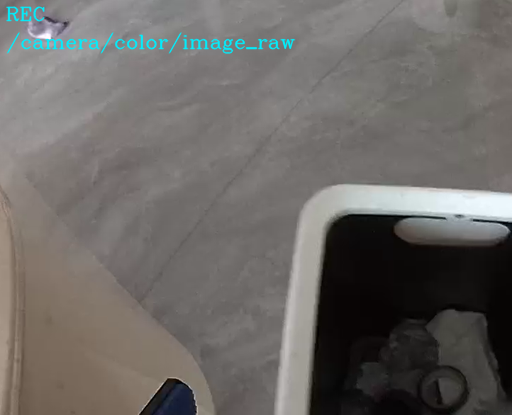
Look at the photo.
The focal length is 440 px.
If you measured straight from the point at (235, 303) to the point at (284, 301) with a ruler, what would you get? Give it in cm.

I'd say 6.7 cm.

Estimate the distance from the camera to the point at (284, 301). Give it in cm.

55.4 cm.

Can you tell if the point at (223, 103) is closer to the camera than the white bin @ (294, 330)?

no

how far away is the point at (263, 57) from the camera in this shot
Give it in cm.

It's roughly 84.9 cm from the lens.

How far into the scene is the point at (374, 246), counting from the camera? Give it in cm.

It's roughly 31.0 cm from the lens.

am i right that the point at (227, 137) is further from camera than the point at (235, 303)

yes

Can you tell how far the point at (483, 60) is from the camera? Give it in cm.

Around 72.3 cm.

